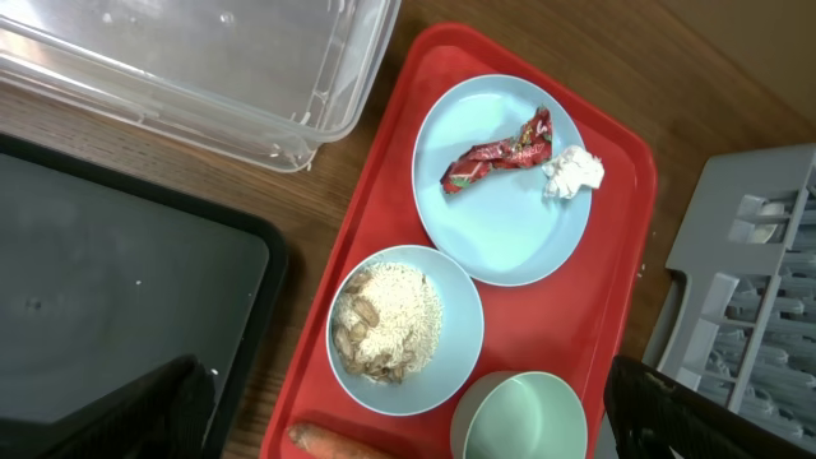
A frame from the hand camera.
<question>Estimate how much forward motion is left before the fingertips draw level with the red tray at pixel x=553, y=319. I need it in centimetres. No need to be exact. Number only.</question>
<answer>25</answer>
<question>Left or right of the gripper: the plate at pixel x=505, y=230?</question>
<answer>right</answer>
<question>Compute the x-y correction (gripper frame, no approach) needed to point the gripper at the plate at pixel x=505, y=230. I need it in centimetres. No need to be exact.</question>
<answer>9 right, 9 down</answer>
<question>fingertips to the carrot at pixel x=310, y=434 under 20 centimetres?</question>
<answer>nope</answer>
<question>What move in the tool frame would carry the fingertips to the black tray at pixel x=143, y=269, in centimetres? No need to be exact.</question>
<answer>17 left, 7 down, 16 forward</answer>
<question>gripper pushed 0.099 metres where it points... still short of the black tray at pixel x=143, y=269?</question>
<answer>yep</answer>
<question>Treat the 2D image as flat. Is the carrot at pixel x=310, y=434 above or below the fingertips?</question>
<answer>below</answer>
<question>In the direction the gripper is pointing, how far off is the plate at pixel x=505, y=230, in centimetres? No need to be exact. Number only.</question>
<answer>27</answer>
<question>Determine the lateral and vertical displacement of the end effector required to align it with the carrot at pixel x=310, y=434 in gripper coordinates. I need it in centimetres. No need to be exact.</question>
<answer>7 left, 19 down</answer>
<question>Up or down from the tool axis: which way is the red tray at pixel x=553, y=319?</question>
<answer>down</answer>
